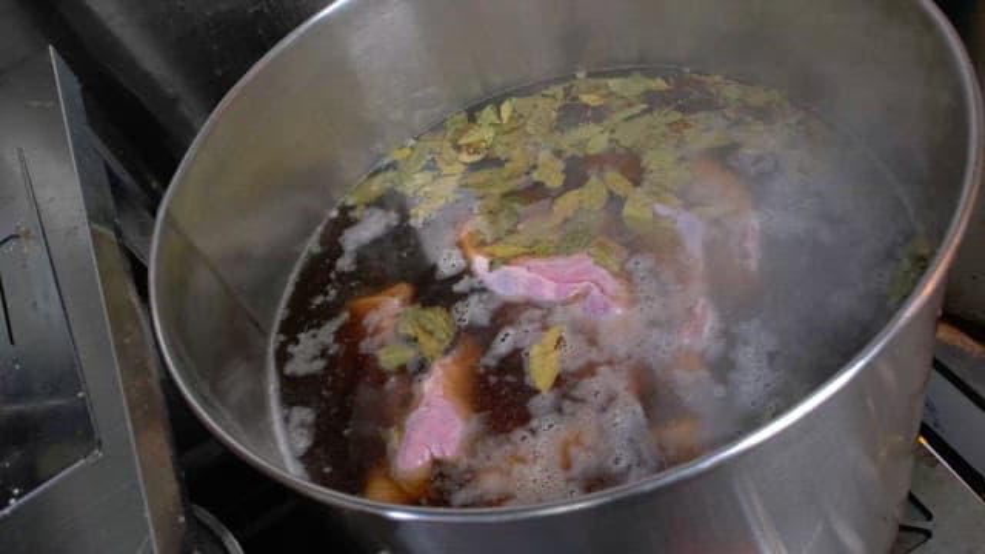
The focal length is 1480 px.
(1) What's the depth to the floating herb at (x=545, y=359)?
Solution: 903 millimeters
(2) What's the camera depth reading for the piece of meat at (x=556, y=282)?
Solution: 940 millimeters
